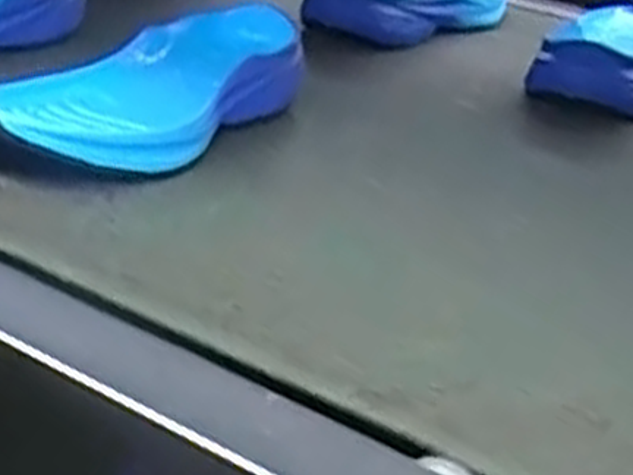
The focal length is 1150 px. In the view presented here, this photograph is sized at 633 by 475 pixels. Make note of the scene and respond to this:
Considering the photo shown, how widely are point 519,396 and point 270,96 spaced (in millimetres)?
295

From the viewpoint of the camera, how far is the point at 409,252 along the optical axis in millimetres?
523

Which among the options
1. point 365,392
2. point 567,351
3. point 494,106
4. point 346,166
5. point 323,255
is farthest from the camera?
point 494,106

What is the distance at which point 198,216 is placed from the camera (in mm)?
527

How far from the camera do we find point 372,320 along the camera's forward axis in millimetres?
460

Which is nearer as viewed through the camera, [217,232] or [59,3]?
[217,232]

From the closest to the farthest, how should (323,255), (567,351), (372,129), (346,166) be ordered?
1. (567,351)
2. (323,255)
3. (346,166)
4. (372,129)

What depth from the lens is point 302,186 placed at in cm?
58.6

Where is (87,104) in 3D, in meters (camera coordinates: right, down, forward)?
(-0.122, -0.071, 0.608)

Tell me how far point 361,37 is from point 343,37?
1.4cm

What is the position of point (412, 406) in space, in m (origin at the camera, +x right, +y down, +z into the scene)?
(0.033, 0.059, 0.402)

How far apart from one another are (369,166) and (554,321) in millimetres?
182

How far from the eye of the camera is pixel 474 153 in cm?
67.4

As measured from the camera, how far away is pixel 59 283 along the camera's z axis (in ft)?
1.458

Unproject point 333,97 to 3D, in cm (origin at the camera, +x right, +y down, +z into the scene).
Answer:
(1.0, -8.8, 74.4)

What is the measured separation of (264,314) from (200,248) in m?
0.061

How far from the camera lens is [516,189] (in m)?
0.619

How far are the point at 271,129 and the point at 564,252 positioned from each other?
0.197m

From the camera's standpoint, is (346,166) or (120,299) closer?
(120,299)

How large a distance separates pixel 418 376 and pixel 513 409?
3.6cm

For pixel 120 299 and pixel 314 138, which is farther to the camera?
pixel 314 138

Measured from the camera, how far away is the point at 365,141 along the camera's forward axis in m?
0.670

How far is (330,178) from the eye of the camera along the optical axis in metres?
0.604
